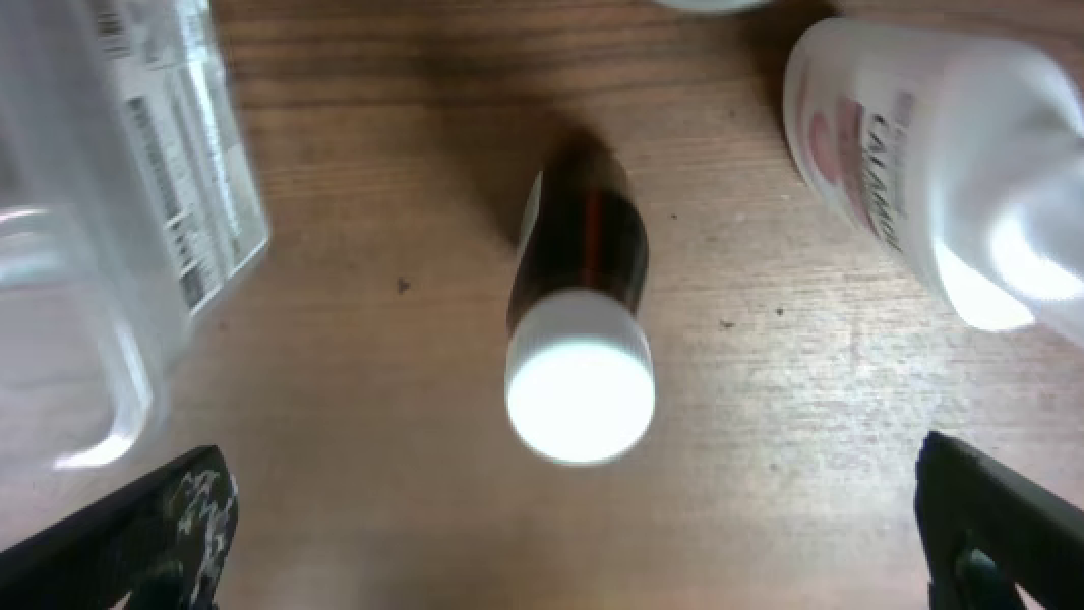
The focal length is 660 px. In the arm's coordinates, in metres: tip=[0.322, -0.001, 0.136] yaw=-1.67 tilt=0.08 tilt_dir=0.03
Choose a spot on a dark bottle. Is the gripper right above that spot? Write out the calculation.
Dark bottle: at (582, 397)
Where the gripper would land: (549, 370)
Error right in the picture ≈ 0.006 m
Error up in the picture ≈ -0.005 m
Picture right, in the arm's axes = (cos(yaw), sin(yaw)) = (cos(-1.67), sin(-1.67)) = (-0.099, -0.995)
Picture up, in the arm's axes = (-sin(yaw), cos(yaw)) = (0.995, -0.099)
Move = error right * picture right + error up * picture up = 0.006 * (-0.099, -0.995) + (-0.005) * (0.995, -0.099) = (-0.006, -0.005) m
Target = tip + move = (0.322, -0.001) + (-0.006, -0.005) = (0.316, -0.006) m
Distance to move = sqrt((-0.006)^2 + (-0.005)^2) = 0.008 m
Lined up (within 0.02 m)? 0.008 < 0.02, so yes
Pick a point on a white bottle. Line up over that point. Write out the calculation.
White bottle: at (1044, 224)
Where the gripper would land: (549, 370)
Error right in the picture ≈ 0.080 m
Error up in the picture ≈ 0.031 m
Picture right, in the arm's axes = (cos(yaw), sin(yaw)) = (cos(-1.67), sin(-1.67)) = (-0.099, -0.995)
Picture up, in the arm's axes = (-sin(yaw), cos(yaw)) = (0.995, -0.099)
Move = error right * picture right + error up * picture up = 0.080 * (-0.099, -0.995) + 0.031 * (0.995, -0.099) = (0.023, -0.083) m
Target = tip + move = (0.322, -0.001) + (0.023, -0.083) = (0.345, -0.084) m
Distance to move = sqrt(0.023^2 + (-0.083)^2) = 0.086 m
Already lined up (within 0.02 m)? 0.086 >= 0.02, so no
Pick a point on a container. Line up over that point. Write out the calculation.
Container: at (86, 224)
Where the gripper would land: (549, 370)
Error right in the picture ≈ -0.096 m
Error up in the picture ≈ 0.022 m
Picture right, in the arm's axes = (cos(yaw), sin(yaw)) = (cos(-1.67), sin(-1.67)) = (-0.099, -0.995)
Picture up, in the arm's axes = (-sin(yaw), cos(yaw)) = (0.995, -0.099)
Move = error right * picture right + error up * picture up = -0.096 * (-0.099, -0.995) + 0.022 * (0.995, -0.099) = (0.031, 0.093) m
Target = tip + move = (0.322, -0.001) + (0.031, 0.093) = (0.353, 0.092) m
Distance to move = sqrt(0.031^2 + 0.093^2) = 0.098 m
Already lined up (within 0.02 m)? 0.098 >= 0.02, so no
